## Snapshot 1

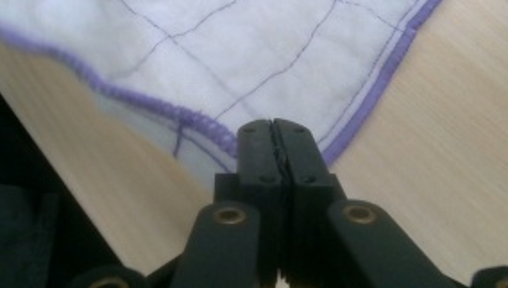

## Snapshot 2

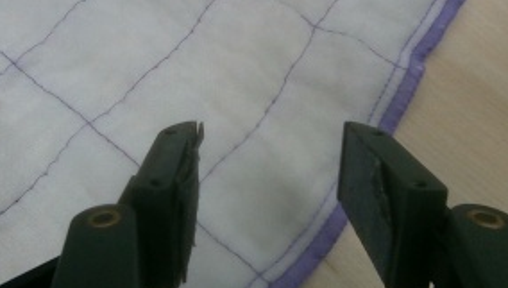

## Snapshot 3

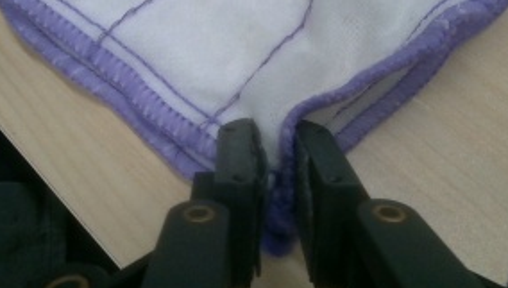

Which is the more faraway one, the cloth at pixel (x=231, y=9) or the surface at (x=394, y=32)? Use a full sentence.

Between the surface at (x=394, y=32) and the cloth at pixel (x=231, y=9), the one that lies farther from the camera is the cloth at pixel (x=231, y=9).

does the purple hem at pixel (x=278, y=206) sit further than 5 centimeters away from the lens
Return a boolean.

True

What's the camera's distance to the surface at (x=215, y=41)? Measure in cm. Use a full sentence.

The surface at (x=215, y=41) has a depth from the camera of 12.4 centimeters.

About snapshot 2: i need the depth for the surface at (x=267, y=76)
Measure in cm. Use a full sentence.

The depth of the surface at (x=267, y=76) is 15.2 centimeters.

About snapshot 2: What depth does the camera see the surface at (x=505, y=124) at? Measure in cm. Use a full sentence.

The z-distance from the camera to the surface at (x=505, y=124) is 15.0 centimeters.

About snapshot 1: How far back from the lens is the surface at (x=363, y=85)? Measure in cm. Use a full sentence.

Judging by eye, the surface at (x=363, y=85) is 19.1 centimeters from the camera.

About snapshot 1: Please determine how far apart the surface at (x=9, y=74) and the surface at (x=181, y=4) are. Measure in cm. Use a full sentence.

The straight-line distance between the surface at (x=9, y=74) and the surface at (x=181, y=4) is 8.9 centimeters.

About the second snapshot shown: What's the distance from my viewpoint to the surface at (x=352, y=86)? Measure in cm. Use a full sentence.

The estimated depth of the surface at (x=352, y=86) from the camera is 15.2 centimeters.

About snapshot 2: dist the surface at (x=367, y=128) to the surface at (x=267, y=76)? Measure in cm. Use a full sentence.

The straight-line distance between the surface at (x=367, y=128) and the surface at (x=267, y=76) is 6.3 centimeters.

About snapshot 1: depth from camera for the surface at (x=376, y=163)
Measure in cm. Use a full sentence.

The surface at (x=376, y=163) lies at roughly 17.7 centimeters from the camera.

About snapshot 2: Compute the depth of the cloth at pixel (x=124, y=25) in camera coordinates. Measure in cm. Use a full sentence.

The estimated depth of the cloth at pixel (x=124, y=25) from the camera is 15.6 centimeters.

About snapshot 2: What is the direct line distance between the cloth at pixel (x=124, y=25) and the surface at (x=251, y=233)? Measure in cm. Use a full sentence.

Measured in 3D, the distance from the cloth at pixel (x=124, y=25) to the surface at (x=251, y=233) is 9.8 centimeters.

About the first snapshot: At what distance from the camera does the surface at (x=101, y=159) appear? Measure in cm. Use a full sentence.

Relative to the camera, the surface at (x=101, y=159) sits at a depth of 16.4 centimeters.

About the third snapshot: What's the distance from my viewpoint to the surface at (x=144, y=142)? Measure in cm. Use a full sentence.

Relative to the camera, the surface at (x=144, y=142) sits at a depth of 11.6 centimeters.

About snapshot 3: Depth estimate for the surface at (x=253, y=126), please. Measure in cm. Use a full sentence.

The surface at (x=253, y=126) has a depth from the camera of 9.5 centimeters.

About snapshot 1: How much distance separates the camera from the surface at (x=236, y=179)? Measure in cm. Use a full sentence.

The range from the camera to the surface at (x=236, y=179) is 8.5 centimeters.

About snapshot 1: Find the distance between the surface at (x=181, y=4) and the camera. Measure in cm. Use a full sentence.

Along the camera's viewing axis, the surface at (x=181, y=4) is 19.5 centimeters out.

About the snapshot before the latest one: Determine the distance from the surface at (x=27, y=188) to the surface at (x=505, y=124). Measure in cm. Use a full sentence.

The estimated distance from the surface at (x=505, y=124) to the surface at (x=27, y=188) is 17.7 centimeters.

